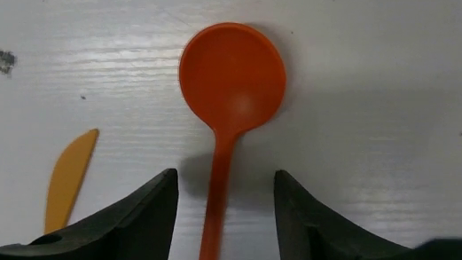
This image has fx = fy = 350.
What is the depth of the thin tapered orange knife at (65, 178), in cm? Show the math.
True size ≈ 1.5 cm
Edge pixels: (52, 174), (81, 184)
Apparent size = sqrt((81 - 52)^2 + (184 - 174)^2) = 31 px
Distance from the camera = focal length * true size / apparent size = 350 * 1.5 / 31 = 16.9 cm
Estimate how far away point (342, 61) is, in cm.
13.5
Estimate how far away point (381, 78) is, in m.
0.134
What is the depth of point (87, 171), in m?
0.161
